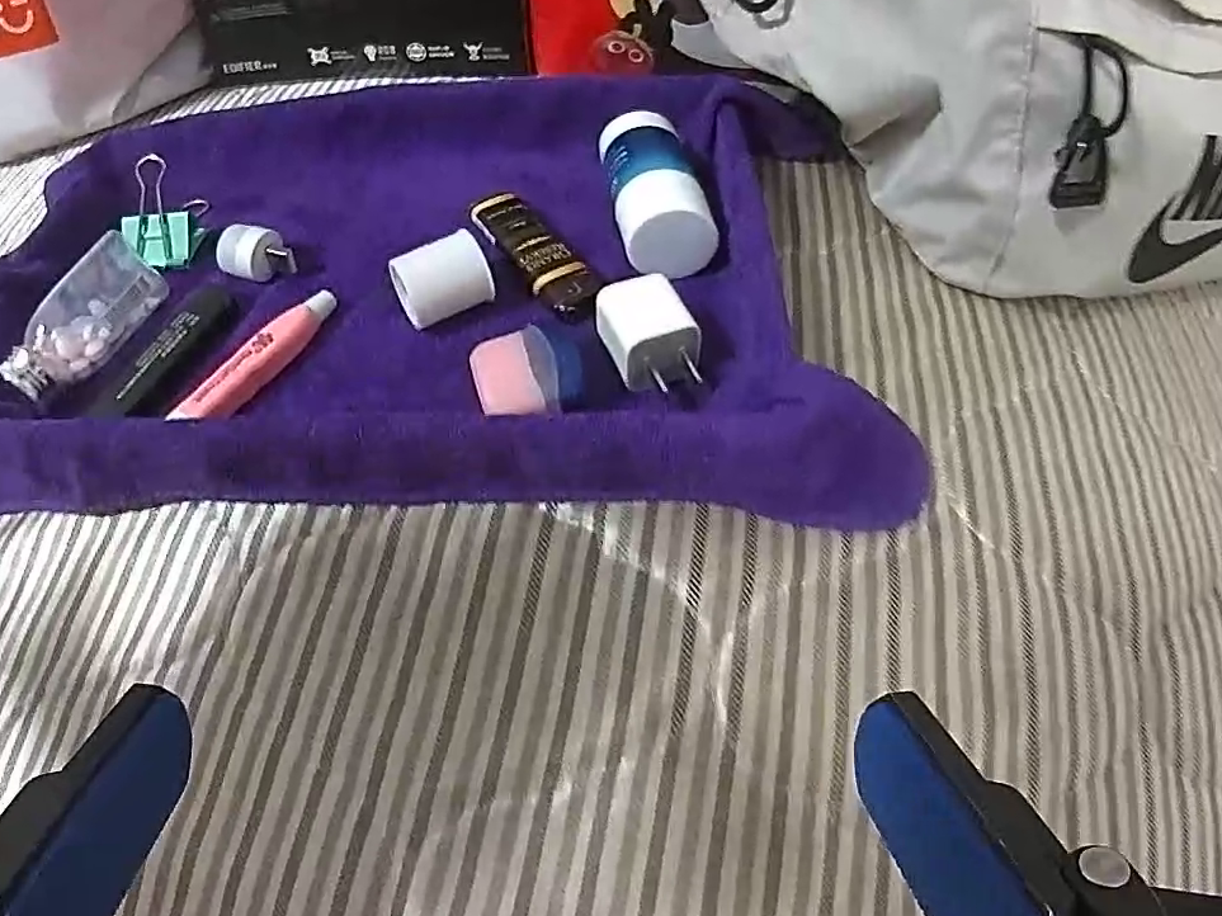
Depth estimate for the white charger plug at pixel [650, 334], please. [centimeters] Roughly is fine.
25 centimeters

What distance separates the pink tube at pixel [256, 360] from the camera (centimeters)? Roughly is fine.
27 centimeters

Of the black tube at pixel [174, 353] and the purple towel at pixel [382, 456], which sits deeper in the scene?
the black tube

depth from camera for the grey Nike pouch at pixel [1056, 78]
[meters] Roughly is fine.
0.20 meters

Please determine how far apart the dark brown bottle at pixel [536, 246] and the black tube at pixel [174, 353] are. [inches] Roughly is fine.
6 inches

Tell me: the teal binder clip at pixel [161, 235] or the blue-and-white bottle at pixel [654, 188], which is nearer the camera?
the blue-and-white bottle

